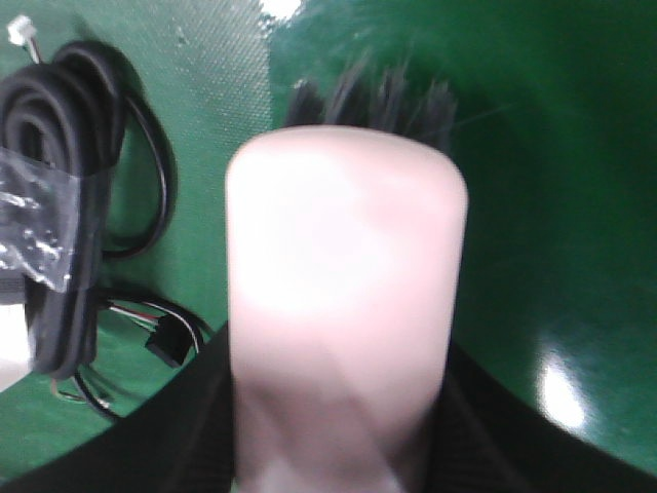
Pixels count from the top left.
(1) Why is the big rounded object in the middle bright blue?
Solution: It isn't blue; it's pale pink.
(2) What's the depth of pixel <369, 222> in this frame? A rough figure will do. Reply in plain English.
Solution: From the look of it, pixel <369, 222> is 8 centimeters from the camera.
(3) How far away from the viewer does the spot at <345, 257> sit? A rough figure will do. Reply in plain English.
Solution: The spot at <345, 257> is at a depth of 8 centimeters.
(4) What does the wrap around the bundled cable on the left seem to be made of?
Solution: Clear plastic
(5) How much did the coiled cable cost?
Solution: The photo doesn't show what the cable cost, so I can't tell.
